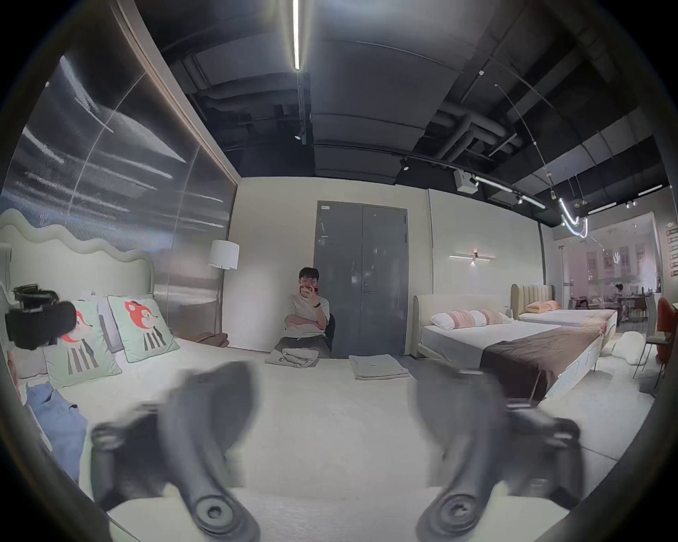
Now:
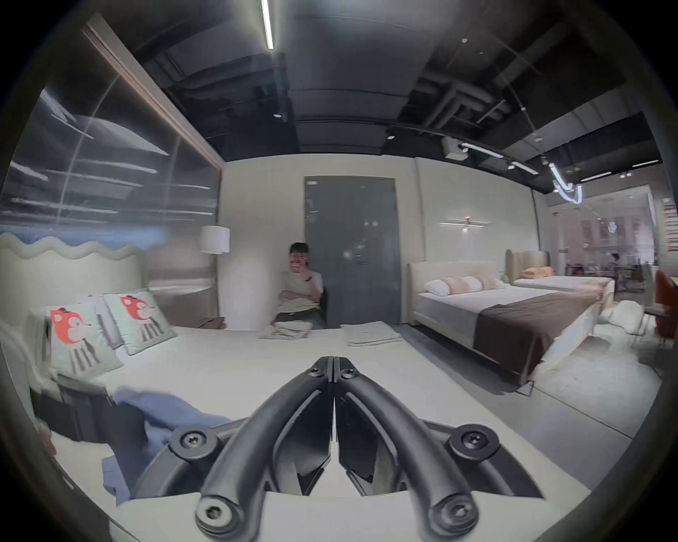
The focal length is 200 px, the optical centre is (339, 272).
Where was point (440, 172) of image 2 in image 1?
[451, 204]
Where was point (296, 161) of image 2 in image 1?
[311, 185]
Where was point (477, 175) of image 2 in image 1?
[486, 208]
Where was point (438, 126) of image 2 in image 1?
[451, 159]
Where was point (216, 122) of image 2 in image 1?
[236, 137]
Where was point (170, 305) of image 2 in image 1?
[174, 313]
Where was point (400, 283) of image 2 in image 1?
[405, 314]
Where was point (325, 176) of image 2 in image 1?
[339, 202]
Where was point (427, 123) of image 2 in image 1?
[440, 155]
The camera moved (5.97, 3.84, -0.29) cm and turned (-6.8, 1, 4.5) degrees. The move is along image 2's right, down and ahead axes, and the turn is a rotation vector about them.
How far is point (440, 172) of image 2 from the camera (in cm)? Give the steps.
Same point in image 1: (451, 204)
Lens distortion: too large to triangulate
Estimated depth ≈ 301.2 cm
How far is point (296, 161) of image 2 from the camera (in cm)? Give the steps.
Same point in image 1: (311, 185)
Lens distortion: too large to triangulate
Estimated depth ≈ 281.7 cm
